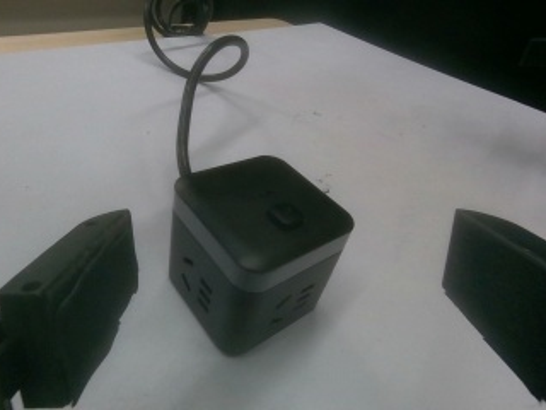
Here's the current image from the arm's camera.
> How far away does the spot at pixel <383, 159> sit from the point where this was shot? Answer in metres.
About 0.33 metres.
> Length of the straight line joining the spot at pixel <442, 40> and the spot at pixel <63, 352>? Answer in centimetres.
About 73 centimetres.
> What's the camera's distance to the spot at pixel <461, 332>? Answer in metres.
About 0.20 metres.
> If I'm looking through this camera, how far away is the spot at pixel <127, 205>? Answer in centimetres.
About 22 centimetres.
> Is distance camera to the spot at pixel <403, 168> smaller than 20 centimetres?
Nope.
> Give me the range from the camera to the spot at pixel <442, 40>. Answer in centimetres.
About 64 centimetres.
